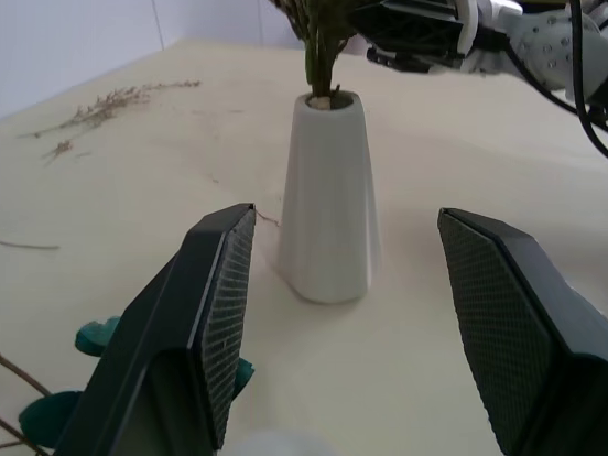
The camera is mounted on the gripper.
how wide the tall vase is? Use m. ~0.057 m
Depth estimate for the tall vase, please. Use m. ~0.278 m
